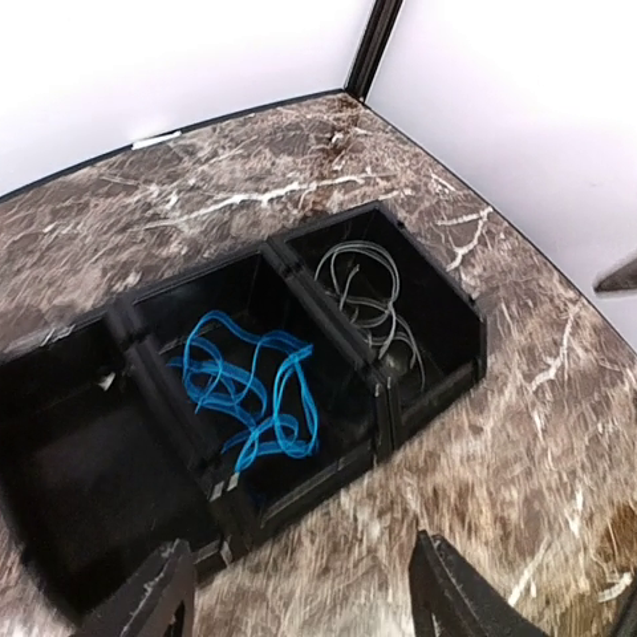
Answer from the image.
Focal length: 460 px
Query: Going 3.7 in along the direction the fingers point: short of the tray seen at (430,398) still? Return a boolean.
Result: True
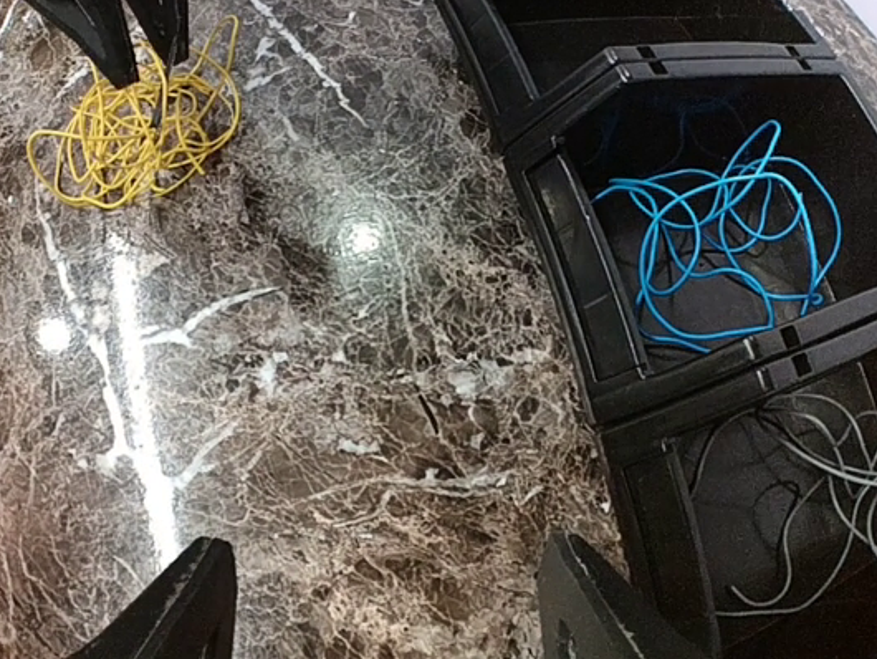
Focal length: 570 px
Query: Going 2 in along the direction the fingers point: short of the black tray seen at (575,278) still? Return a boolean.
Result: True
